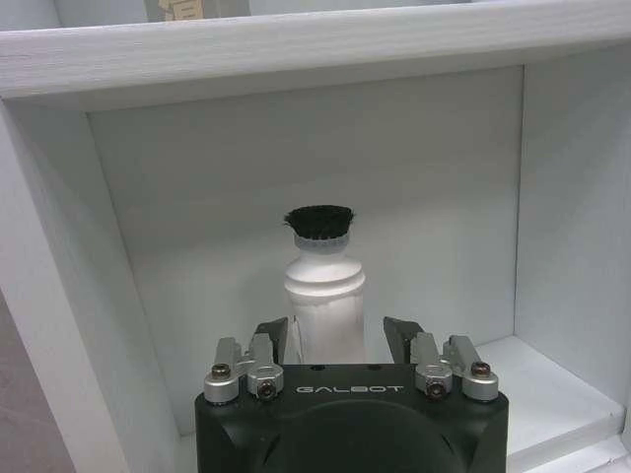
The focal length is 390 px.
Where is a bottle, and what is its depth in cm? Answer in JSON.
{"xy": [325, 280], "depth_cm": 17.2}
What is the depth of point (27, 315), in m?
0.121
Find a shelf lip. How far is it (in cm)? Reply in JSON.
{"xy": [97, 68], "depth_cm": 11.3}
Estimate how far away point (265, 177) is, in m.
0.226
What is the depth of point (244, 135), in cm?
21.6
